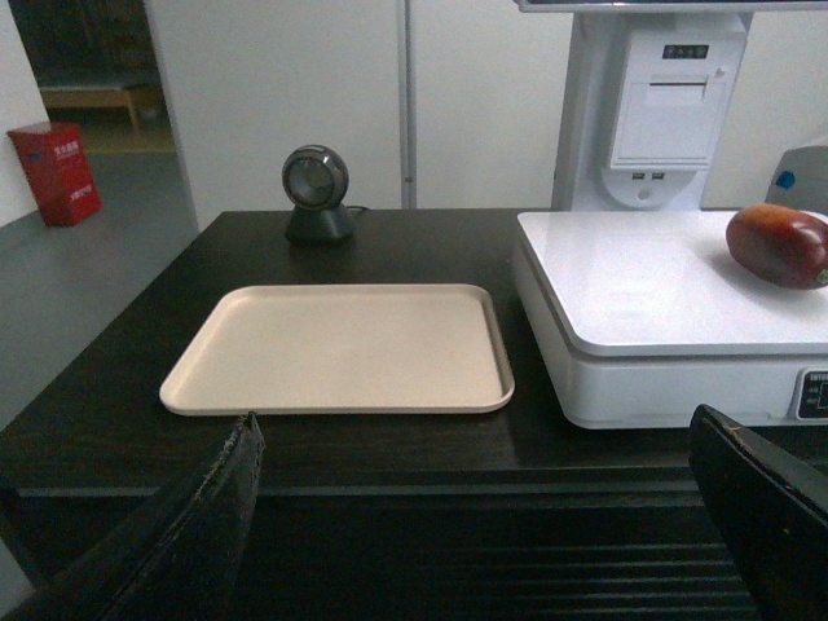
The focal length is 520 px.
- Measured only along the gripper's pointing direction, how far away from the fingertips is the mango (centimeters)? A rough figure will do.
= 30
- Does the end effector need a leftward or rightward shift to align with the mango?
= right
